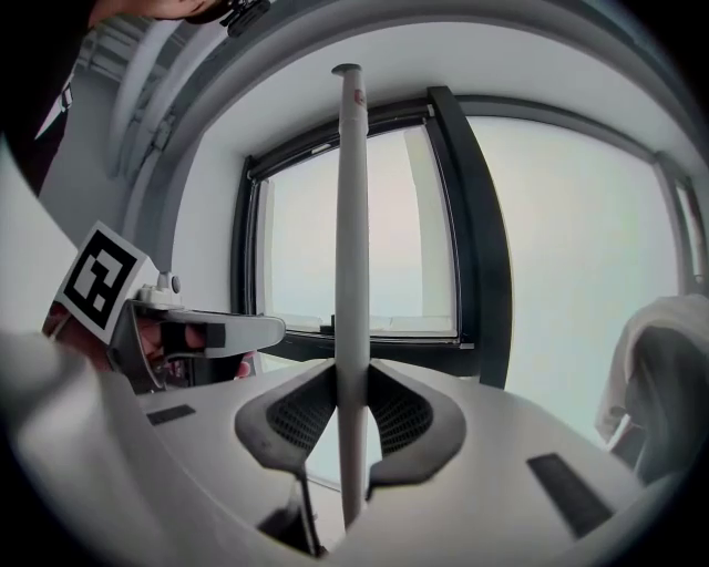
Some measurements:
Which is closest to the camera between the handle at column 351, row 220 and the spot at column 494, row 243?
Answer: The handle at column 351, row 220
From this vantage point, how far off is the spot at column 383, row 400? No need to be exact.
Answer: 8 cm
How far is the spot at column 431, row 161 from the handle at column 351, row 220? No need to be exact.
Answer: 59 cm
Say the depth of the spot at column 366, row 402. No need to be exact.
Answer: 9 cm
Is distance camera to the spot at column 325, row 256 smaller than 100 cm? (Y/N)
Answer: Y
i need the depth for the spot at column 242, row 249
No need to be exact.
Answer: 65 cm
